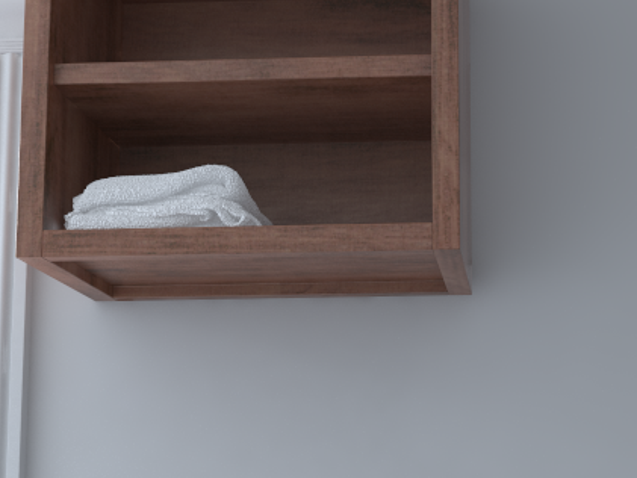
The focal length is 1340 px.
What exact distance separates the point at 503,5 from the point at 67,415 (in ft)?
3.38

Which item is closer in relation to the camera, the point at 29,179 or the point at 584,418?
the point at 29,179

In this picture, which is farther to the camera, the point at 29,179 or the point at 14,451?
the point at 14,451

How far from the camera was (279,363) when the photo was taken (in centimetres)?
229

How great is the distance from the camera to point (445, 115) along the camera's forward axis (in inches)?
77.3

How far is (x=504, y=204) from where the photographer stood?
2.28 metres

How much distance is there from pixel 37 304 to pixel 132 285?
0.18 metres

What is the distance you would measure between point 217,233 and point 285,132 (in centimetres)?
37

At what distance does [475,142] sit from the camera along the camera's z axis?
7.60 feet

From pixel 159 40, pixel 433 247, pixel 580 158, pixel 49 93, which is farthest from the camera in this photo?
pixel 159 40

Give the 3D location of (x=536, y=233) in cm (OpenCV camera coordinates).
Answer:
(37, -1, 227)

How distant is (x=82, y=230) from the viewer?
201 centimetres

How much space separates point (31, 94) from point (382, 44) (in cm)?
62

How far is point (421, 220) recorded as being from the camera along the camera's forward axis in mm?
2284

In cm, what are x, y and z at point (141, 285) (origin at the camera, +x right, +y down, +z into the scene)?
(-30, 8, 232)

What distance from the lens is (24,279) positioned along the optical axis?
236cm

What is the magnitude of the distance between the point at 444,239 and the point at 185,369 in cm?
60

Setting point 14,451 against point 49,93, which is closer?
point 49,93

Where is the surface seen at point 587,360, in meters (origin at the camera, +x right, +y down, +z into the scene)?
(0.45, 0.20, 2.20)

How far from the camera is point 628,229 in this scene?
7.35ft

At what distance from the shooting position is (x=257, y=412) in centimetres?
227

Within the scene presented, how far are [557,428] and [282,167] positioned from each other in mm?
649

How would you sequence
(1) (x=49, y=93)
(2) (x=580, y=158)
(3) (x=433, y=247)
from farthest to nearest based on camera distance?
(2) (x=580, y=158), (1) (x=49, y=93), (3) (x=433, y=247)
